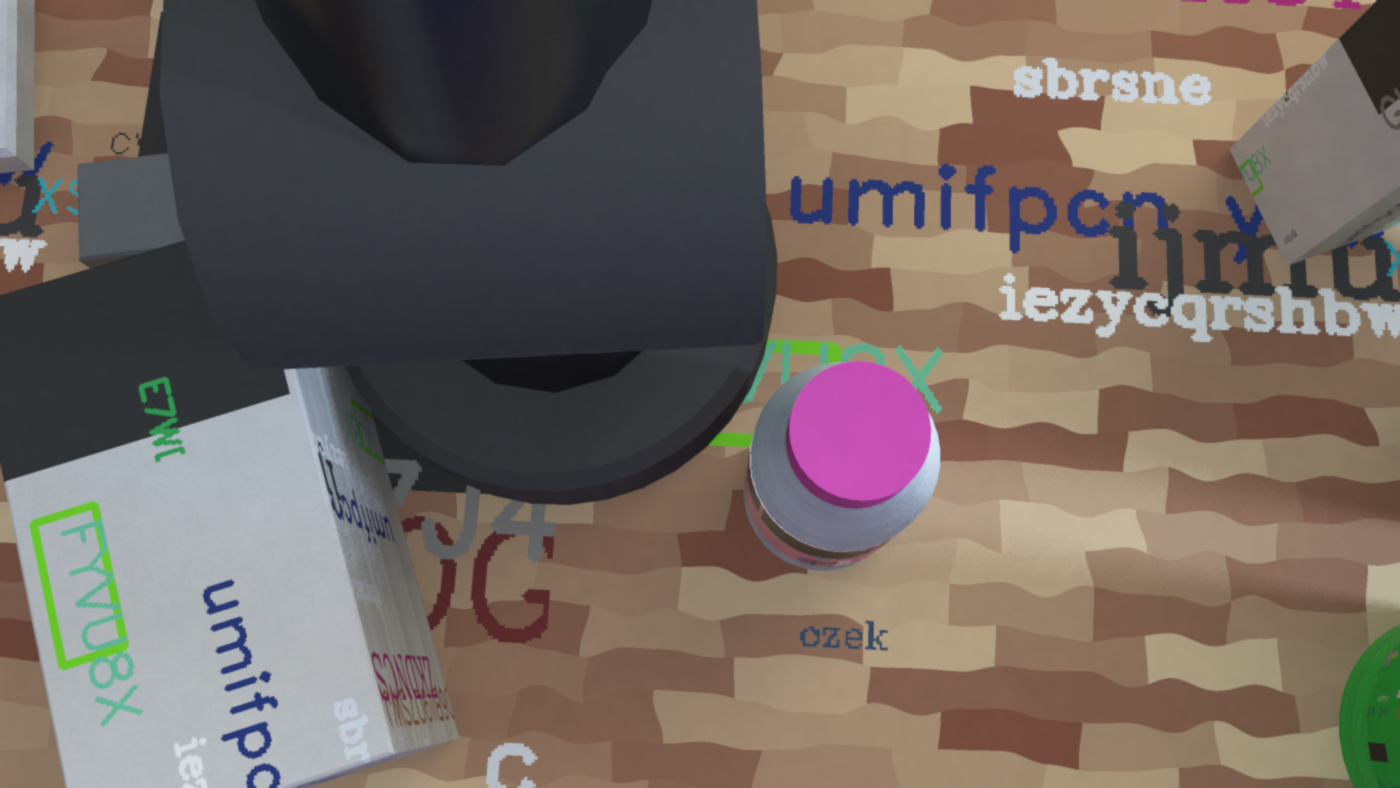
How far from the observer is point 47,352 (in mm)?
289

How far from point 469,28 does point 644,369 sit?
15.0 cm

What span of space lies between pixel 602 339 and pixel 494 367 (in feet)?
0.241

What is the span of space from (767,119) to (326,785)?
0.227 metres

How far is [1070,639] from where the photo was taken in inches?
13.67

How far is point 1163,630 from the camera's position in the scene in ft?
1.140

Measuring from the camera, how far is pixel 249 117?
0.210 metres

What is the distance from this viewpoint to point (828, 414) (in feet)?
0.879

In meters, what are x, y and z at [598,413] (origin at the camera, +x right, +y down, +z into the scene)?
(-0.026, 0.005, 0.326)

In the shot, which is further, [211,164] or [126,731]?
[126,731]

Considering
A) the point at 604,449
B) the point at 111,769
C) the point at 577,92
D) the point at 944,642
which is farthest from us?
the point at 944,642

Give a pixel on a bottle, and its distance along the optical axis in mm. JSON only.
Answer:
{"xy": [839, 464], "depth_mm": 266}

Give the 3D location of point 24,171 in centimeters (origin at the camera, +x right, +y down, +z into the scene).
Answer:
(-20.2, -6.6, 37.8)

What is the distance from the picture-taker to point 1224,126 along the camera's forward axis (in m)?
0.380

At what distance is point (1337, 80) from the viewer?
0.319 metres

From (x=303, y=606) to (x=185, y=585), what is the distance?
0.087 feet

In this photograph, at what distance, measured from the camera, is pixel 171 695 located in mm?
272

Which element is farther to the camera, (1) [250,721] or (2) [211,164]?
(1) [250,721]
